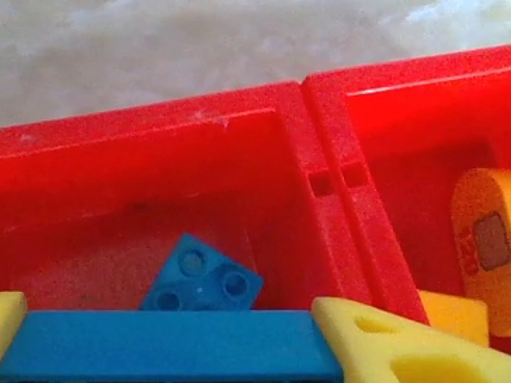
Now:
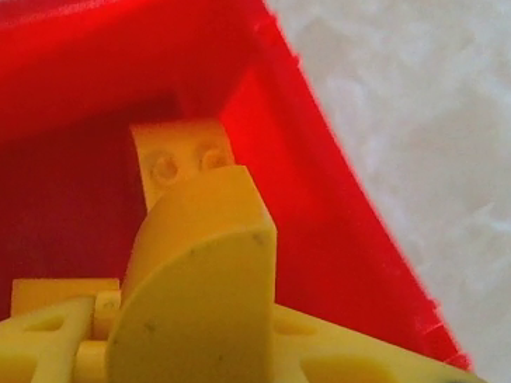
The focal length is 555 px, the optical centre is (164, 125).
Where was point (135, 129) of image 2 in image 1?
[493, 173]
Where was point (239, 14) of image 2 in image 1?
out of view
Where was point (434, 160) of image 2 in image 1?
out of view
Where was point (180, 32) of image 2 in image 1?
out of view
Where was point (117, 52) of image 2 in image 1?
[492, 106]
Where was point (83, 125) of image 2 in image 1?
[410, 160]
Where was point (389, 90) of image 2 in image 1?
out of view
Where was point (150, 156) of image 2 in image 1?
out of view
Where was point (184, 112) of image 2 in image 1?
[500, 162]
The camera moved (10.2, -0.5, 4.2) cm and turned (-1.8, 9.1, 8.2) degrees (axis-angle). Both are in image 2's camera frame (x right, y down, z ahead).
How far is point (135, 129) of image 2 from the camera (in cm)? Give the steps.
Same point in image 1: (493, 173)
Lens distortion: small
With the camera's turn undone = (493, 173) rotated by (1.8, -9.1, -8.2) degrees = (385, 115)
Disparity in x = 385 − 135 = 250 px
Pixels from centre = 385 − 164 = 221 px
Depth = (focal length × move right − pixels from centre × move ahead) ÷ disparity = (555 × 10.2 − 221 × 4.2) ÷ 250 = (5661 − 928.2) ÷ 250 = 4732.8 ÷ 250 = 18.9 cm
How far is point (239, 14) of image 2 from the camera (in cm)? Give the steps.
Same point in image 1: out of view, so can't triangulate
Estimated depth ≈ 15.9 cm
